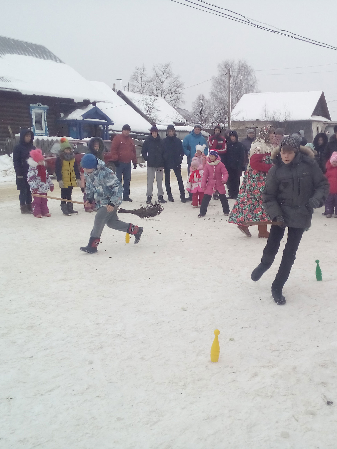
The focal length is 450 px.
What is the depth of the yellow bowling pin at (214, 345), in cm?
359.2
